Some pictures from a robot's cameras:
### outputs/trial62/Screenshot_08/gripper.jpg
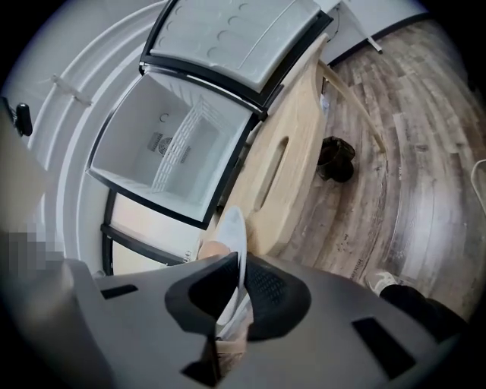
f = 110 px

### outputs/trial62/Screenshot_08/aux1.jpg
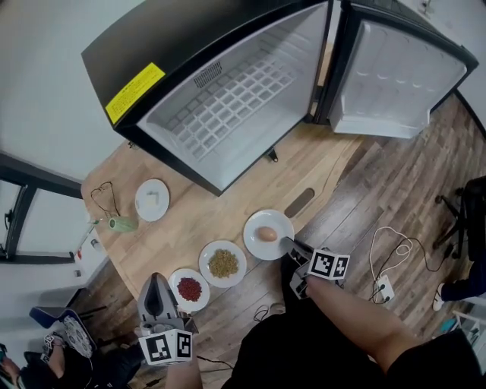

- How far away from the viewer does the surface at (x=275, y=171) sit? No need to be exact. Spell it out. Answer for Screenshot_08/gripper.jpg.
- One hundred seventy-five millimetres.
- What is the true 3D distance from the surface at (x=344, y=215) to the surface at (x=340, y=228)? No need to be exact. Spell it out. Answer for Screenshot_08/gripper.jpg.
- Eighty-seven millimetres.
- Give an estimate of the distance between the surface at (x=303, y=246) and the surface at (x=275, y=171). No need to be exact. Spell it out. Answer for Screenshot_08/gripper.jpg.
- Eight hundred forty-one millimetres.
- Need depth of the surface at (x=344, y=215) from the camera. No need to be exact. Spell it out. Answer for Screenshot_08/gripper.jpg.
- Five hundred ninety millimetres.
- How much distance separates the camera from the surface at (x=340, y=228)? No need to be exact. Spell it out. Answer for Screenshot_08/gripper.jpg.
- Five hundred eighty-three millimetres.
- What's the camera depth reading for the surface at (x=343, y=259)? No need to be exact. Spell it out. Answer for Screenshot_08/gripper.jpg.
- Four hundred eighty-nine millimetres.
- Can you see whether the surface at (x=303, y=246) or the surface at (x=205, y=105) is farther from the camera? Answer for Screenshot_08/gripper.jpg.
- The surface at (x=303, y=246).
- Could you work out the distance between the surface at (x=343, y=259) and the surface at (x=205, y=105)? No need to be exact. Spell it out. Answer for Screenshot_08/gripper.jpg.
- One thousand seven millimetres.
